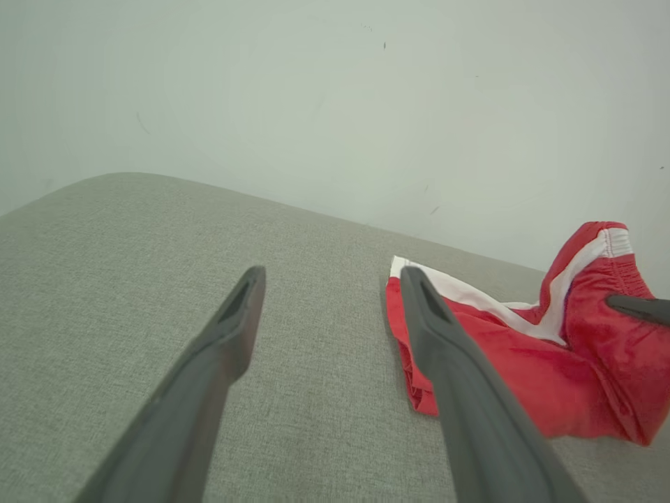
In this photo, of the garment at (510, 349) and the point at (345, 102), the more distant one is the point at (345, 102).
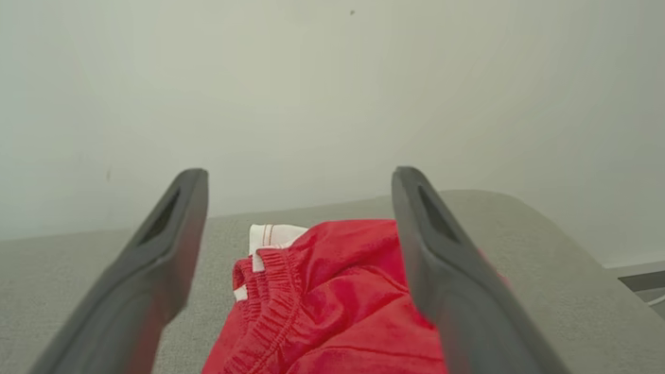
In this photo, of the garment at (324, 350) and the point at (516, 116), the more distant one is the point at (516, 116).
